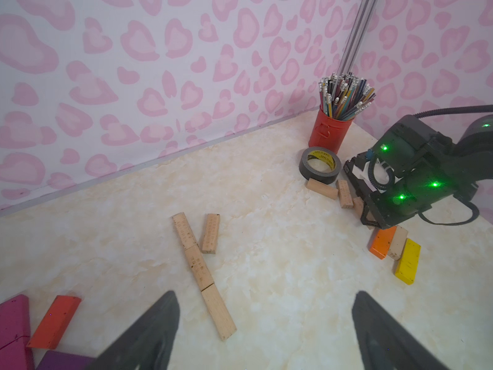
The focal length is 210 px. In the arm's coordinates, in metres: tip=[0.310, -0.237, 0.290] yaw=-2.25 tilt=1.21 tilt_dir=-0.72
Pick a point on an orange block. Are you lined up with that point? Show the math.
Orange block: at (48, 333)
Where the gripper would land, going straight down: (242, 358)
Error right in the picture ≈ -0.270 m
Error up in the picture ≈ 0.021 m
Picture right, in the arm's axes = (cos(yaw), sin(yaw)) = (cos(-2.25), sin(-2.25)) = (-0.628, -0.778)
Picture up, in the arm's axes = (-sin(yaw), cos(yaw)) = (0.778, -0.628)
Move = error right · picture right + error up · picture up = -0.270 · (-0.628, -0.778) + 0.021 · (0.778, -0.628) = (0.186, 0.197) m
Goal = tip + move = (0.310, -0.237) + (0.186, 0.197) = (0.496, -0.040) m
Length of the move = √(0.186² + 0.197²) = 0.271 m
Lined up (within 0.02 m)? 0.271 ≥ 0.02, so no
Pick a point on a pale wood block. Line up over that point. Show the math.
Pale wood block: at (215, 303)
Where the gripper would land, going straight down: (242, 358)
Error right in the picture ≈ -0.049 m
Error up in the picture ≈ 0.063 m
Picture right, in the arm's axes = (cos(yaw), sin(yaw)) = (cos(-2.25), sin(-2.25)) = (-0.628, -0.778)
Picture up, in the arm's axes = (-sin(yaw), cos(yaw)) = (0.778, -0.628)
Move = error right · picture right + error up · picture up = -0.049 · (-0.628, -0.778) + 0.063 · (0.778, -0.628) = (0.080, -0.001) m
Goal = tip + move = (0.310, -0.237) + (0.080, -0.001) = (0.390, -0.238) m
Length of the move = √(0.080² + (-0.001)²) = 0.080 m
Lined up before the move (within 0.02 m)? 0.080 ≥ 0.02, so no
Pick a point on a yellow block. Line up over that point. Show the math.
Yellow block: at (406, 270)
Where the gripper would land, going straight down: (242, 358)
Error right in the picture ≈ 0.304 m
Error up in the picture ≈ 0.126 m
Picture right, in the arm's axes = (cos(yaw), sin(yaw)) = (cos(-2.25), sin(-2.25)) = (-0.628, -0.778)
Picture up, in the arm's axes = (-sin(yaw), cos(yaw)) = (0.778, -0.628)
Move = error right · picture right + error up · picture up = 0.304 · (-0.628, -0.778) + 0.126 · (0.778, -0.628) = (-0.093, -0.316) m
Goal = tip + move = (0.310, -0.237) + (-0.093, -0.316) = (0.217, -0.553) m
Length of the move = √((-0.093)² + (-0.316)²) = 0.329 m
Lined up before the move (within 0.02 m)? 0.329 ≥ 0.02, so no
